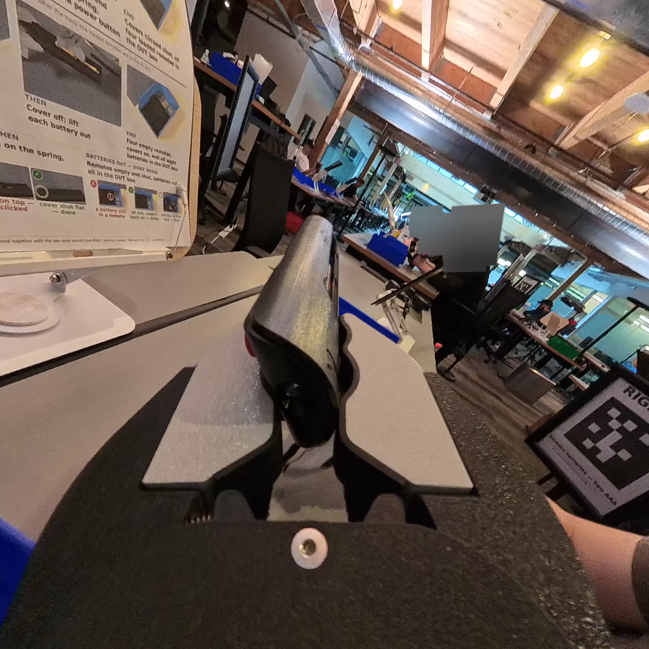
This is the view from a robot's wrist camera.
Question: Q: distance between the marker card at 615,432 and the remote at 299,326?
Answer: 99 cm

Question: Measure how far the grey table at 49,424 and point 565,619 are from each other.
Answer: 39 cm

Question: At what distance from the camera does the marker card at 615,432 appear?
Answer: 73 cm

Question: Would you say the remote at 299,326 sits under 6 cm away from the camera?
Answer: no

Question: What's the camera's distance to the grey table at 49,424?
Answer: 28 cm

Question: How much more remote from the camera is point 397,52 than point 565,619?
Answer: 494 cm

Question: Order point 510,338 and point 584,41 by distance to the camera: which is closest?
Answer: point 584,41

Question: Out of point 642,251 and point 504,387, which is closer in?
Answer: point 504,387

